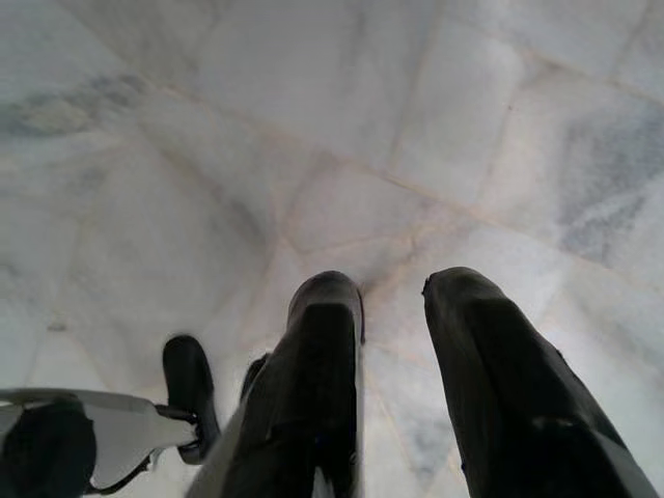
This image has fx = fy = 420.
Q: Give me the range from the camera to the spot at 374,76.
A: roughly 64.8 cm
Q: Estimate the camera's range to the spot at 263,266.
A: roughly 65.8 cm
Q: 200 cm: is the spot at 83,306 farther than that from the camera? (yes/no)
A: no
Q: What distance is the spot at 643,442 from the camera at?
A: roughly 61.1 cm
Q: More than 40 cm between the camera and the spot at 418,188? (yes/no)
A: yes
Q: How far back from the lens is the spot at 198,372?
A: roughly 61.0 cm
Q: What's the camera depth reading for the spot at 157,183?
A: roughly 67.5 cm
